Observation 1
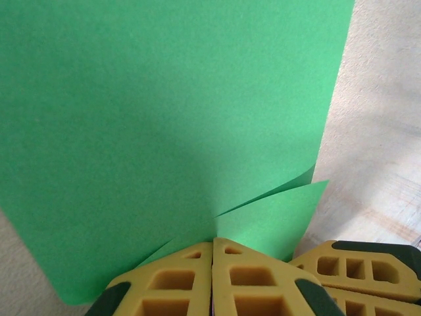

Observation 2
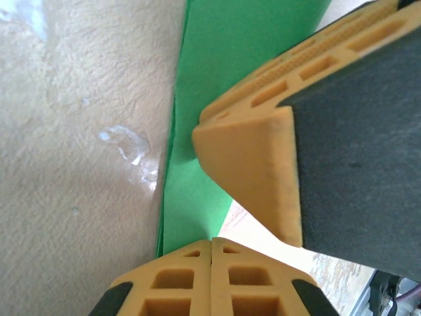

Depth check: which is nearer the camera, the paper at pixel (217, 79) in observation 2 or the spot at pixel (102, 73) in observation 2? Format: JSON {"answer": "spot at pixel (102, 73) in observation 2"}
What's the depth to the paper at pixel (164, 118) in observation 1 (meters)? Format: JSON {"answer_m": 0.061}
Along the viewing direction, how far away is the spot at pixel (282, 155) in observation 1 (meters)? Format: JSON {"answer_m": 0.096}
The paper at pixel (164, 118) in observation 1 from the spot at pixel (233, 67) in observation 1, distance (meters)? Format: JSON {"answer_m": 0.023}
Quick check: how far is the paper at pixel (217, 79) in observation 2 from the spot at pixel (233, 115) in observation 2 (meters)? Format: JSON {"answer_m": 0.030}
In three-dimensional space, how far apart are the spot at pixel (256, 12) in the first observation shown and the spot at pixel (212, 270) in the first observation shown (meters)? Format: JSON {"answer_m": 0.067}
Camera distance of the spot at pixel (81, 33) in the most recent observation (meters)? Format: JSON {"answer_m": 0.061}
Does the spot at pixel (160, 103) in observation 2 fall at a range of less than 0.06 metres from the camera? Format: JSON {"answer": false}
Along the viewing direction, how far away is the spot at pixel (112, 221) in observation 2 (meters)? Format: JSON {"answer_m": 0.075}
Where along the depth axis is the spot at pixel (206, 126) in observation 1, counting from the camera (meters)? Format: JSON {"answer_m": 0.069}
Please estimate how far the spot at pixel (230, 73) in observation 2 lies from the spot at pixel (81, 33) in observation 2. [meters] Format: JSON {"answer_m": 0.048}
